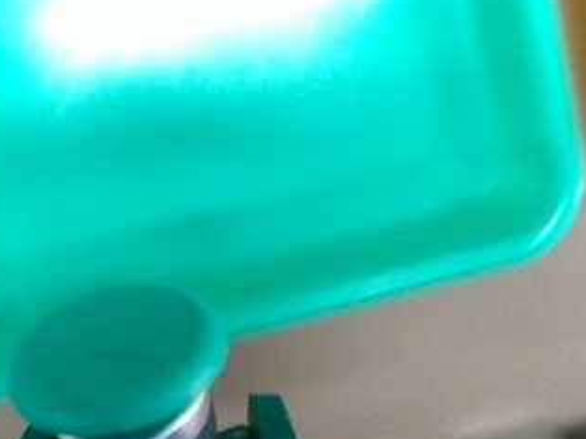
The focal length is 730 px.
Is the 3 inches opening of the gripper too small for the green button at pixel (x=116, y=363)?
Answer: Nope
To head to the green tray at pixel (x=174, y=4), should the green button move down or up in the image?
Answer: up
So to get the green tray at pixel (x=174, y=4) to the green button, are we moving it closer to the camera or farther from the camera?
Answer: closer
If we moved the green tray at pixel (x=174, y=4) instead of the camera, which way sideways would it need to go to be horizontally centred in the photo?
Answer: right
